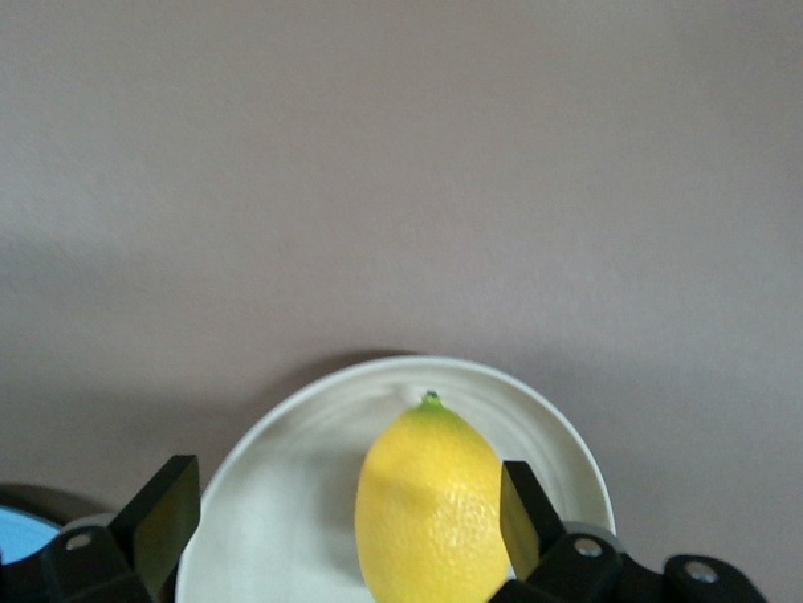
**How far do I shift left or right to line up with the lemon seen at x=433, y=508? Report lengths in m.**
Right by 0.028 meters.

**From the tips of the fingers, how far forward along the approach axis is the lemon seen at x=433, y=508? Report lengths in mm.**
Approx. 14 millimeters.

